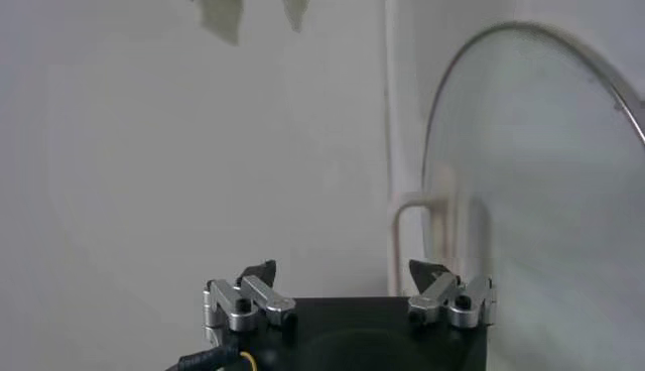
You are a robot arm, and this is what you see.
<question>Is pixel (210, 76) at less than 400 millimetres from the camera? (Y/N)</question>
<answer>N</answer>
<question>Work out how far pixel (364, 72) is from the camera's viewpoint. (Unit: millimetres) Leave out the unit.</question>
<answer>564</answer>
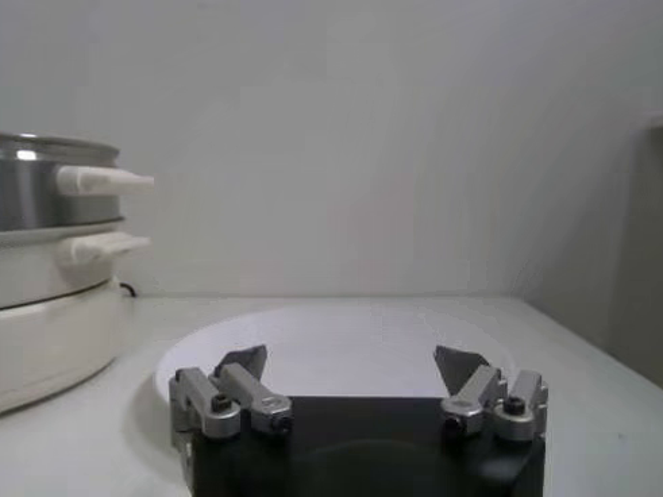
<question>Is pixel (523, 177) at less than 1700 millimetres from the camera? (Y/N)</question>
<answer>Y</answer>
<question>Work out how far pixel (120, 457) is from the camera's viewpoint. (Unit: millimetres) Leave out the unit.</question>
<answer>302</answer>
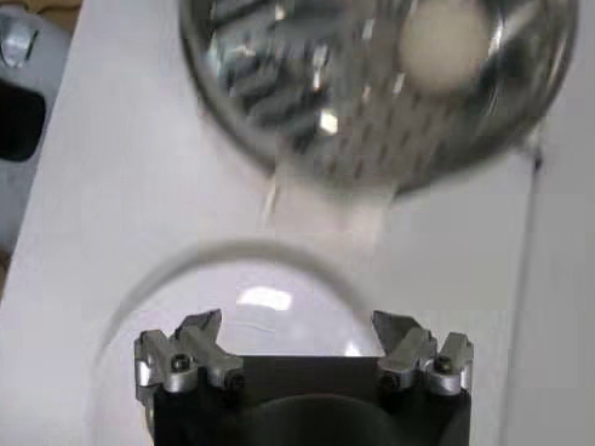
<question>Is pixel (211, 389) at less than 330 millimetres from the camera? (Y/N)</question>
<answer>Y</answer>
<question>Work out how far pixel (533, 375) is from the camera's viewpoint. (Unit: millimetres) Leave out the unit.</question>
<answer>504</answer>
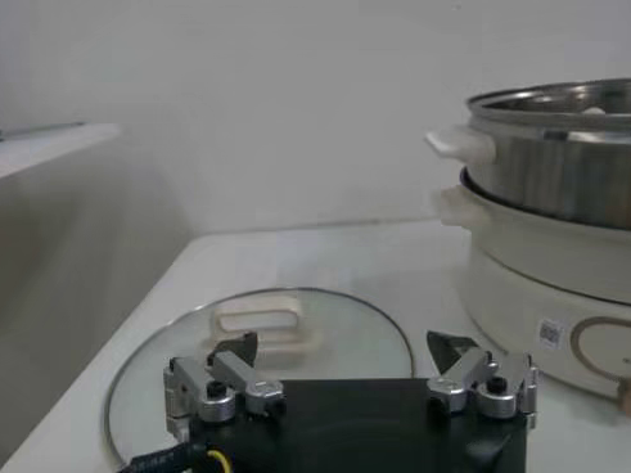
<question>Is pixel (112, 387) at less than 200 millimetres from the camera? (Y/N)</question>
<answer>N</answer>
<question>Work out how far pixel (296, 276) is from the camera's viewpoint. (Unit: millimetres) Leave out the unit.</question>
<answer>576</answer>
